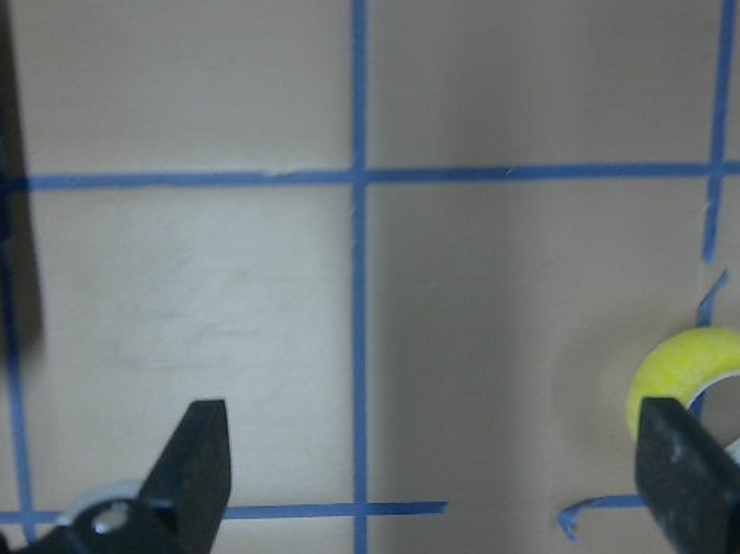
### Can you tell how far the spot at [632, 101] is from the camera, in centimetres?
Its depth is about 43.5 centimetres.

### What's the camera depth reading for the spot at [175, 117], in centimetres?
Its depth is about 43.7 centimetres.

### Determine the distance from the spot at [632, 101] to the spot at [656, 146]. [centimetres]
The distance is about 3.4 centimetres.

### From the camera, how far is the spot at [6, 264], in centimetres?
Somewhere near 45.7 centimetres.

